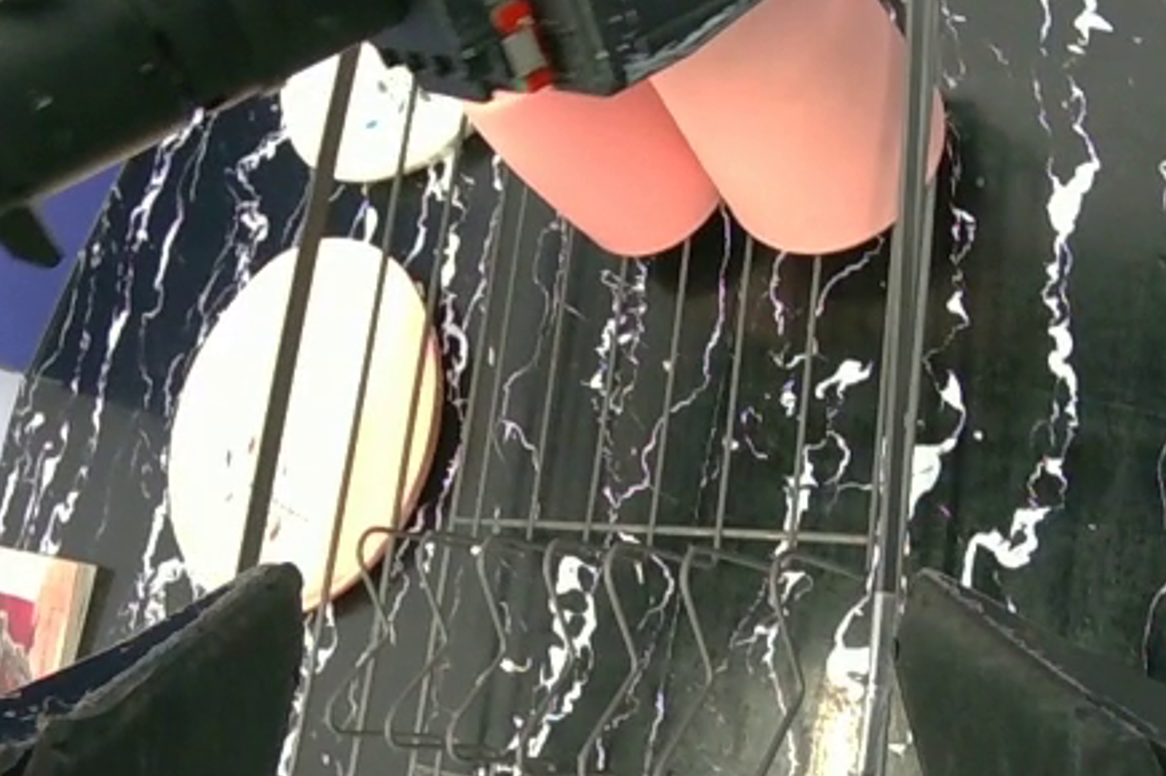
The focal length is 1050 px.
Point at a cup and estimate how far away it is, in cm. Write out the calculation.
Location: (790, 103)
Opposite edges: (714, 184), (904, 64)
Size in pixels = sqrt((904 - 714)^2 + (184 - 64)^2) = 225 px
Real size: about 7.3 cm
Depth = focal length * real size / size in pixels = 1050 * 7.3 / 225 = 34.1 cm
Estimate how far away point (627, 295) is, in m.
0.475
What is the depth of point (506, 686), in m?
0.464
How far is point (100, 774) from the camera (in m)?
0.091
